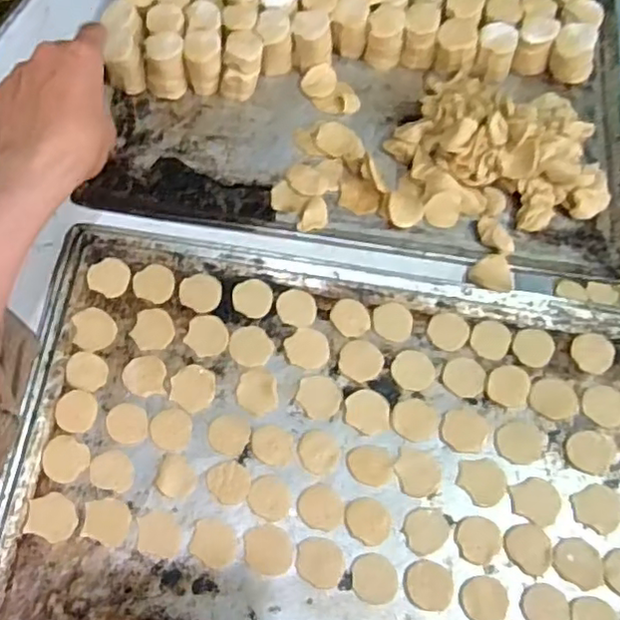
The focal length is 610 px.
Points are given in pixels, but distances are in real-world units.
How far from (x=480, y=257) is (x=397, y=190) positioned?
0.291ft

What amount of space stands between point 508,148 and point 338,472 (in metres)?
0.30

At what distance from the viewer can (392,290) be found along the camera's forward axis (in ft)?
1.64

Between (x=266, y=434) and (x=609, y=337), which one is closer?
(x=266, y=434)

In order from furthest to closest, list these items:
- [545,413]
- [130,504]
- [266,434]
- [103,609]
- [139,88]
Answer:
1. [139,88]
2. [545,413]
3. [266,434]
4. [130,504]
5. [103,609]

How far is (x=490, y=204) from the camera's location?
56.5cm

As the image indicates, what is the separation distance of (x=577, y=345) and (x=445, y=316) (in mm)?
97

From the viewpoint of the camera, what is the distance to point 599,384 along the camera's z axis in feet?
1.62

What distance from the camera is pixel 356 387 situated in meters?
0.46

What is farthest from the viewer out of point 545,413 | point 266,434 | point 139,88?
point 139,88

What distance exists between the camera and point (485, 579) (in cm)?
41.4

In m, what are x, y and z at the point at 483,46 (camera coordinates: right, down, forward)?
(0.139, -0.218, 0.605)

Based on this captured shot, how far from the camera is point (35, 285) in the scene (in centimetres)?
45.0

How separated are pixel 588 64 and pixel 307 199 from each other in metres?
0.29

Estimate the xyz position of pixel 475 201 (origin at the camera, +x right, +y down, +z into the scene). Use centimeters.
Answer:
(12.8, -8.2, 55.6)

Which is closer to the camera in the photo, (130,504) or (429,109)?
(130,504)

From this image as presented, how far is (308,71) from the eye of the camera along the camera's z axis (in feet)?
1.94

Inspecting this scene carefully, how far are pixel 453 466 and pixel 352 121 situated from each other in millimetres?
313

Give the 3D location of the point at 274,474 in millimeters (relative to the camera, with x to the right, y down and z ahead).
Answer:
(-25, 115, 415)

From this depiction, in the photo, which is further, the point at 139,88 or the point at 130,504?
the point at 139,88

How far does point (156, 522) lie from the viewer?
0.38 meters

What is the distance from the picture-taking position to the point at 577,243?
0.57 m

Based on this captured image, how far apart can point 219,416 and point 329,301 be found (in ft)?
0.41
